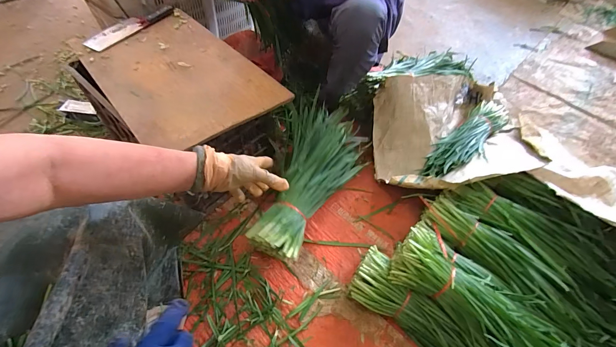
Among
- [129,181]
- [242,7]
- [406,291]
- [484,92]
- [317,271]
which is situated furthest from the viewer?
[242,7]

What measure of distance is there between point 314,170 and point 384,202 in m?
0.25

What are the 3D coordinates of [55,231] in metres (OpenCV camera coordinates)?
(-0.326, 0.075, 0.375)

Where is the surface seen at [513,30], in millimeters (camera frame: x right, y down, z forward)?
(1150, -796, 1628)

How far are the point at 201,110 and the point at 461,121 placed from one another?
2.996 feet

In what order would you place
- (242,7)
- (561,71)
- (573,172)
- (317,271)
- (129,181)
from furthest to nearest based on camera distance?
(561,71), (242,7), (573,172), (317,271), (129,181)

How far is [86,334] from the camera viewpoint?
15.35 inches

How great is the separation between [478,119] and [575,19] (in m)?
1.53

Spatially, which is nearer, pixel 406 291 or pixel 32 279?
pixel 32 279

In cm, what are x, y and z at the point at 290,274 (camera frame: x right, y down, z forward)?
(-4.4, 25.4, 73.5)

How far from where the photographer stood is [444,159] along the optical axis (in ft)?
2.88

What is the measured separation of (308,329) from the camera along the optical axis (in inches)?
25.89

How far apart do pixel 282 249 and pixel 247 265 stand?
0.13 meters

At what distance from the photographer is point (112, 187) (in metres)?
0.34

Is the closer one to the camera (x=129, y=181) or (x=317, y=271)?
(x=129, y=181)

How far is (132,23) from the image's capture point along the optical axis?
0.88 metres

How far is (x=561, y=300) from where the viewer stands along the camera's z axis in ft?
2.17

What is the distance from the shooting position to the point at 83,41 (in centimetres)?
79.9

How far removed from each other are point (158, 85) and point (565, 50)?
1.95 meters

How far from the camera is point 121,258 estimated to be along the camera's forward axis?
0.43 metres

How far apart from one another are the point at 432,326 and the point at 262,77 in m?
0.69

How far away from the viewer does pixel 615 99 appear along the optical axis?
4.210ft
